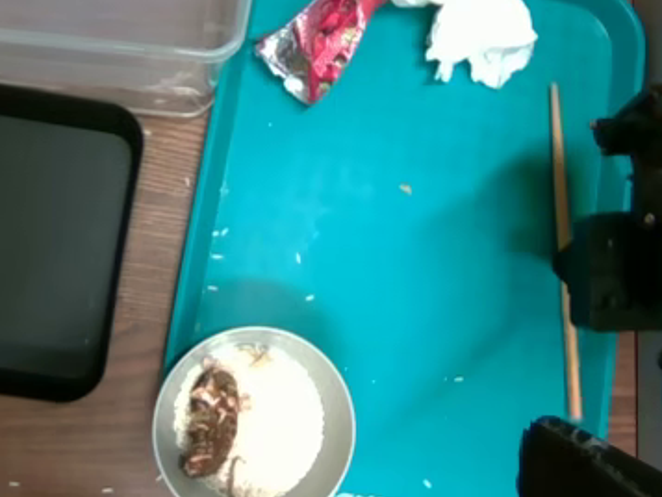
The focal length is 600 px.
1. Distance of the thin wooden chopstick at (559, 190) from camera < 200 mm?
no
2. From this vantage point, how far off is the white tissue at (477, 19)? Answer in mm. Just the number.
421
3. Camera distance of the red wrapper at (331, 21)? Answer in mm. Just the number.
411
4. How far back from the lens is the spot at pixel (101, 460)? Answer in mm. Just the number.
373
